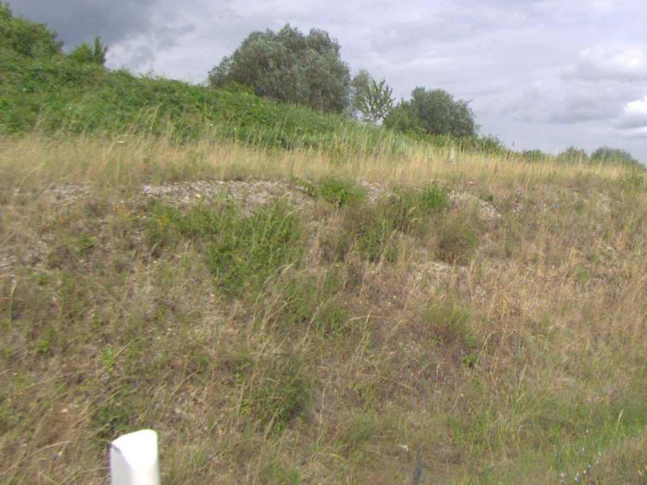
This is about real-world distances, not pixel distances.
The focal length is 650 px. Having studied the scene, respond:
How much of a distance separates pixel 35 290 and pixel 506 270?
537 centimetres

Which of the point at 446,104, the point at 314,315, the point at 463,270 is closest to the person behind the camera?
the point at 314,315

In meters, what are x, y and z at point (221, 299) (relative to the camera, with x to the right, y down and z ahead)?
(-0.91, 0.50, 6.23)

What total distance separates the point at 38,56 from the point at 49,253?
19383 millimetres

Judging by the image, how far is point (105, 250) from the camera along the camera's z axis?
636 cm

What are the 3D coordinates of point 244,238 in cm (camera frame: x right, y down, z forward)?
(-77, -4, 680)

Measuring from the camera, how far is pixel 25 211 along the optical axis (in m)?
6.49

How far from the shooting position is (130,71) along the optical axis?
23736 millimetres

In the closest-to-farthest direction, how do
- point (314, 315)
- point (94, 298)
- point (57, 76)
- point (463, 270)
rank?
point (94, 298)
point (314, 315)
point (463, 270)
point (57, 76)

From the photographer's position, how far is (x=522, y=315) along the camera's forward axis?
761 cm

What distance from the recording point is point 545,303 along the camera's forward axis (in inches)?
313

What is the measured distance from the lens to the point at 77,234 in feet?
21.0

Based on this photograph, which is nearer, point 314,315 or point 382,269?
point 314,315

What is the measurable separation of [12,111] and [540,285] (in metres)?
9.90

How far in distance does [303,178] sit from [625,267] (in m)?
5.42

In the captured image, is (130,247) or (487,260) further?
(487,260)

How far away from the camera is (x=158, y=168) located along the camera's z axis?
8487 mm

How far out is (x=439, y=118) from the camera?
233 feet

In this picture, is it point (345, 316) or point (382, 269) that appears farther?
point (382, 269)

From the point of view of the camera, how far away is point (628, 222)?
1149 cm

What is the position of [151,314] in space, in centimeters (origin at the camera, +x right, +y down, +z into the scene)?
(-142, 58, 579)

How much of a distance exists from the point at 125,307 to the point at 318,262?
213 cm

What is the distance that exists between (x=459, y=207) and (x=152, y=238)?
4.02 metres
